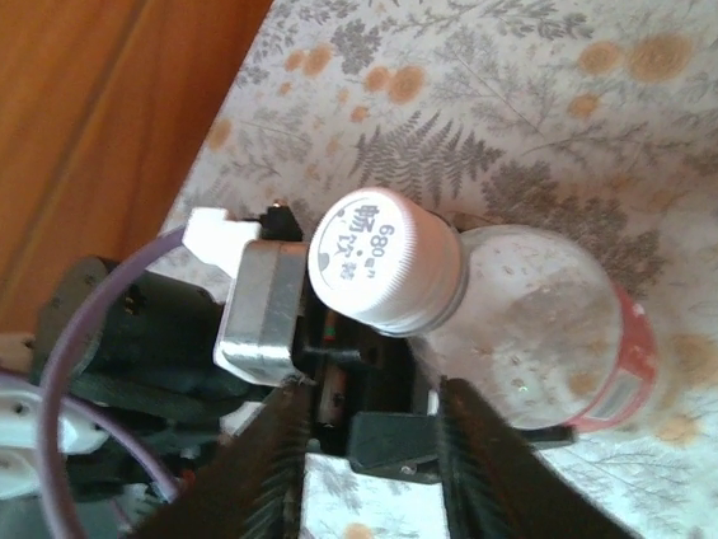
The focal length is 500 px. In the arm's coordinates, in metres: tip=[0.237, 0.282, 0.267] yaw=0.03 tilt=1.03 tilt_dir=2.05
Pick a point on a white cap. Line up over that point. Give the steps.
White cap: at (384, 259)
Spot straight below the gripper: (549, 425)
Gap right in the image ≈ 0.006 m, after correcting for the viewing angle (in raw pixels, the point is left of the landing spot)
Gap up in the image ≈ 0.028 m
Image right, in the arm's axes = (cos(yaw), sin(yaw)) = (cos(0.03), sin(0.03)) = (1.000, 0.030)
Image up, in the arm's axes = (-sin(yaw), cos(yaw)) = (-0.030, 1.000)
Move = gap right * image right + gap up * image up = 0.006 * (1.000, 0.030) + 0.028 * (-0.030, 1.000) = (0.005, 0.028) m
New position = tip + move = (0.237, 0.282) + (0.005, 0.028) = (0.242, 0.310) m
Length of the move = sqrt(0.005^2 + 0.028^2) = 0.028 m
Lined up before the move (within 0.02 m)? 0.028 >= 0.02, so no
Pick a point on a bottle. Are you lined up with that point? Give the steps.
Bottle: at (508, 309)
Spot straight below the gripper: (549, 425)
Gap right in the image ≈ 0.009 m, after correcting for the viewing angle (in raw pixels, the point is left of the landing spot)
Gap up in the image ≈ 0.030 m
Image right, in the arm's axes = (cos(yaw), sin(yaw)) = (cos(0.03), sin(0.03)) = (1.000, 0.030)
Image up, in the arm's axes = (-sin(yaw), cos(yaw)) = (-0.030, 1.000)
Move = gap right * image right + gap up * image up = 0.009 * (1.000, 0.030) + 0.030 * (-0.030, 1.000) = (0.008, 0.030) m
New position = tip + move = (0.237, 0.282) + (0.008, 0.030) = (0.245, 0.312) m
Length of the move = sqrt(0.008^2 + 0.030^2) = 0.031 m
Lined up (within 0.02 m)? 0.031 >= 0.02, so no
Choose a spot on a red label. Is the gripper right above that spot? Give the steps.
Red label: at (624, 393)
Spot straight below the gripper: (549, 425)
Gap right in the image ≈ 0.024 m
Gap up in the image ≈ 0.009 m
Image right, in the arm's axes = (cos(yaw), sin(yaw)) = (cos(0.03), sin(0.03)) = (1.000, 0.030)
Image up, in the arm's axes = (-sin(yaw), cos(yaw)) = (-0.030, 1.000)
Move = gap right * image right + gap up * image up = 0.024 * (1.000, 0.030) + 0.009 * (-0.030, 1.000) = (0.024, 0.010) m
New position = tip + move = (0.237, 0.282) + (0.024, 0.010) = (0.261, 0.292) m
Length of the move = sqrt(0.024^2 + 0.010^2) = 0.026 m
Lined up (within 0.02 m)? 0.026 >= 0.02, so no
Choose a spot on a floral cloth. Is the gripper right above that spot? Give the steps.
Floral cloth: at (559, 80)
Spot straight below the gripper: (549, 425)
Gap right in the image ≈ 0.004 m
Gap up in the image ≈ 0.253 m
Image right, in the arm's axes = (cos(yaw), sin(yaw)) = (cos(0.03), sin(0.03)) = (1.000, 0.030)
Image up, in the arm's axes = (-sin(yaw), cos(yaw)) = (-0.030, 1.000)
Move = gap right * image right + gap up * image up = 0.004 * (1.000, 0.030) + 0.253 * (-0.030, 1.000) = (-0.004, 0.253) m
New position = tip + move = (0.237, 0.282) + (-0.004, 0.253) = (0.233, 0.535) m
Length of the move = sqrt((-0.004)^2 + 0.253^2) = 0.253 m
Lined up (within 0.02 m)? 0.253 >= 0.02, so no
